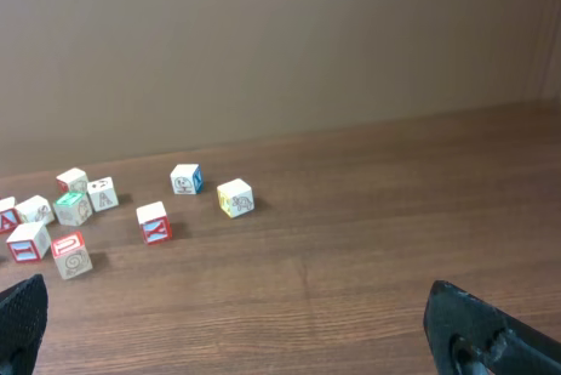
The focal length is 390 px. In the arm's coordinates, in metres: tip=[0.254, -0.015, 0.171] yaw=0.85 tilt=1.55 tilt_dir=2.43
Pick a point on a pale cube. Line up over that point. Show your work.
Pale cube: at (235, 194)
Where the gripper would land: below the picture
Gap right in the picture ≈ -0.024 m
Gap up in the picture ≈ 0.314 m
Picture right, in the arm's axes = (cos(yaw), sin(yaw)) = (cos(0.85), sin(0.85)) = (0.660, 0.751)
Picture up, in the arm's axes = (-sin(yaw), cos(yaw)) = (-0.751, 0.660)
Move = gap right × picture right + gap up × picture up = -0.024 × (0.660, 0.751) + 0.314 × (-0.751, 0.660) = (-0.252, 0.189) m
Target = tip + move = (0.254, -0.015) + (-0.252, 0.189) = (0.002, 0.174) m
Distance to move = √((-0.252)² + 0.189²) = 0.315 m
Already lined up (within 0.02 m)? 0.315 ≥ 0.02, so no
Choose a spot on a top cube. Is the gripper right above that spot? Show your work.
Top cube: at (187, 172)
Where the gripper would land: below the picture
Gap right in the picture ≈ -0.086 m
Gap up in the picture ≈ 0.375 m
Picture right, in the arm's axes = (cos(yaw), sin(yaw)) = (cos(0.85), sin(0.85)) = (0.660, 0.751)
Picture up, in the arm's axes = (-sin(yaw), cos(yaw)) = (-0.751, 0.660)
Move = gap right × picture right + gap up × picture up = -0.086 × (0.660, 0.751) + 0.375 × (-0.751, 0.660) = (-0.338, 0.183) m
Target = tip + move = (0.254, -0.015) + (-0.338, 0.183) = (-0.084, 0.168) m
Distance to move = √((-0.338)² + 0.183²) = 0.384 m
Lined up (within 0.02 m)? 0.384 ≥ 0.02, so no
